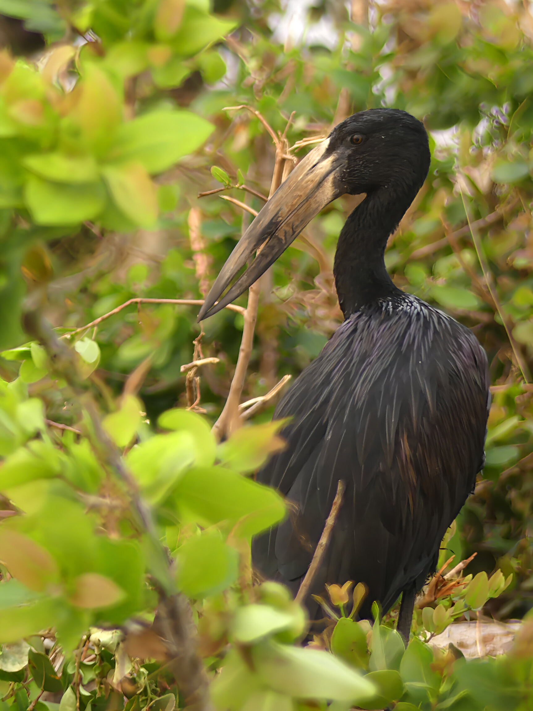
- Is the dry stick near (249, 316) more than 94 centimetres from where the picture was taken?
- nope
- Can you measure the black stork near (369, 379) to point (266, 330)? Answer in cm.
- 12.6 centimetres
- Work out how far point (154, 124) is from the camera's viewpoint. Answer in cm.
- 36.7 centimetres
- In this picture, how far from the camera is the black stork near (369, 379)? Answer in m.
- 0.782 metres
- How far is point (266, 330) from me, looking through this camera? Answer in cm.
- 86.8 centimetres
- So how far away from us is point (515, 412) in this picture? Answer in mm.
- 877 millimetres
